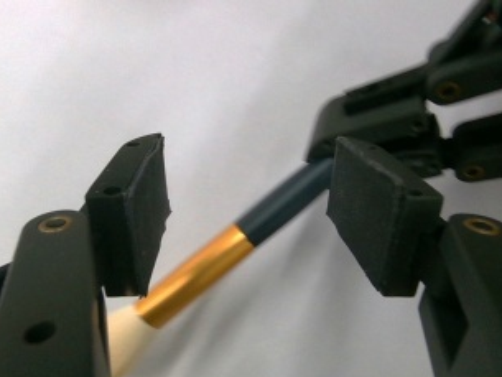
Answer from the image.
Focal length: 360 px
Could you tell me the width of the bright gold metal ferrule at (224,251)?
Maybe 1.1 cm.

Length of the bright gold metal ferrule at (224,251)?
Around 4.6 cm, longest side.

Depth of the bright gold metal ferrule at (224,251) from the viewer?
Around 12.3 cm.

